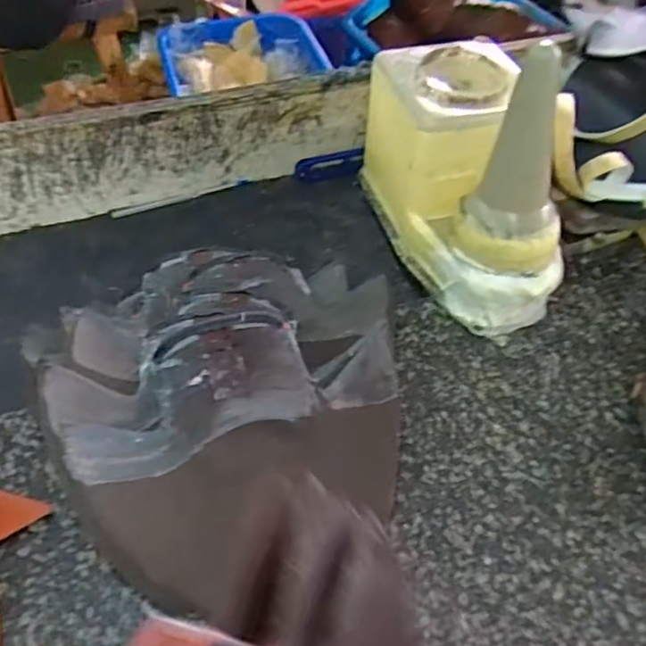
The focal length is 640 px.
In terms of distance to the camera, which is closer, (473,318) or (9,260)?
(473,318)

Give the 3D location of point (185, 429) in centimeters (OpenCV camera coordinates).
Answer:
(-7.9, 6.1, 36.6)

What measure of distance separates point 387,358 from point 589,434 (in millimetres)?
150

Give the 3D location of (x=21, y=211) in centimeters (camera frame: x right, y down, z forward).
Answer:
(-24.5, -9.1, 51.8)

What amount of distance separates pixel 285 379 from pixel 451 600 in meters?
0.16

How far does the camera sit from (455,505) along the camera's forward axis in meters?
0.39

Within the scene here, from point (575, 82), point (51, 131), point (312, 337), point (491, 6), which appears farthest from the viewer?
point (491, 6)

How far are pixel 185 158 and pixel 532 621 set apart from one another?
0.42 meters

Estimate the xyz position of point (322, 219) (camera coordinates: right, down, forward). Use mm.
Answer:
(0, -90, 553)

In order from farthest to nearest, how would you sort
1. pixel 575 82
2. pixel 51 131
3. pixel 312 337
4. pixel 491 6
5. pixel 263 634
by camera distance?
pixel 491 6, pixel 575 82, pixel 51 131, pixel 312 337, pixel 263 634

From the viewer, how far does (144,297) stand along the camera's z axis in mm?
452

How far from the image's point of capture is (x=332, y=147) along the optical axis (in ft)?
1.90

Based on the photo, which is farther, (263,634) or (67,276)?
(67,276)

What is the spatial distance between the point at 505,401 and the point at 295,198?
258 mm

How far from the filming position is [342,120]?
1.855 ft

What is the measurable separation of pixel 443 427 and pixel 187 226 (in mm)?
276

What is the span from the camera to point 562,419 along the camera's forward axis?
1.404ft

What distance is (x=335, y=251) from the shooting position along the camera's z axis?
0.53 meters

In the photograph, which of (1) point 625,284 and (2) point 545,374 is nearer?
(2) point 545,374

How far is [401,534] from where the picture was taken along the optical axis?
1.229 feet

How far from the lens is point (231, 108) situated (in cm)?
51.3

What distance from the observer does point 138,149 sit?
0.51 m

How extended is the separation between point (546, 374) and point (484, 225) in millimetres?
115
